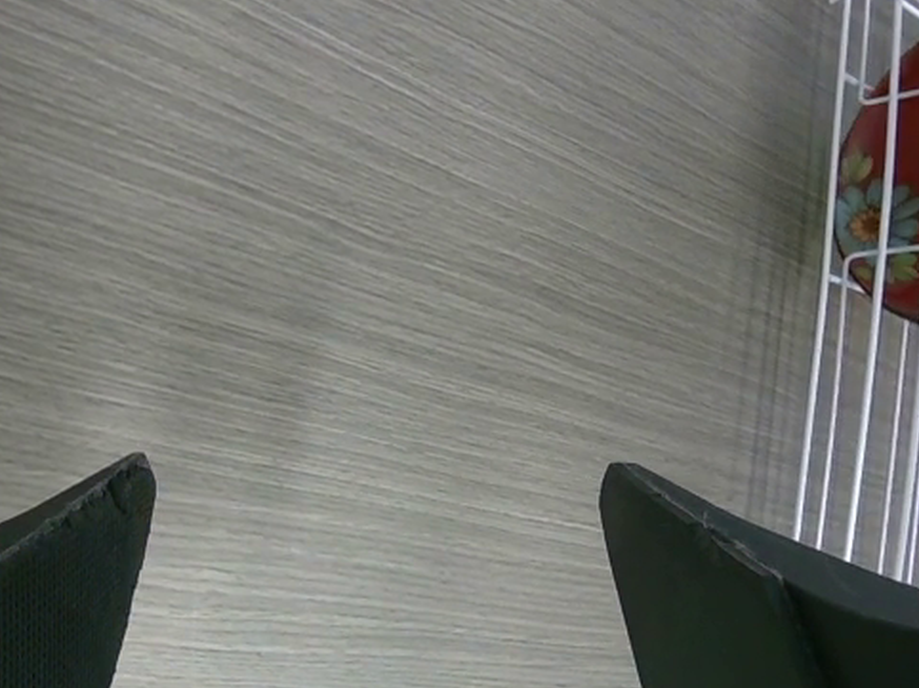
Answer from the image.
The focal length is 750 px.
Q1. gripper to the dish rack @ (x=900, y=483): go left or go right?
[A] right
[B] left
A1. [A]

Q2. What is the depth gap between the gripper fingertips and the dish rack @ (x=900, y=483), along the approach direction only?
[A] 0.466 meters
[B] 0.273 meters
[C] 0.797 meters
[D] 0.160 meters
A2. [D]

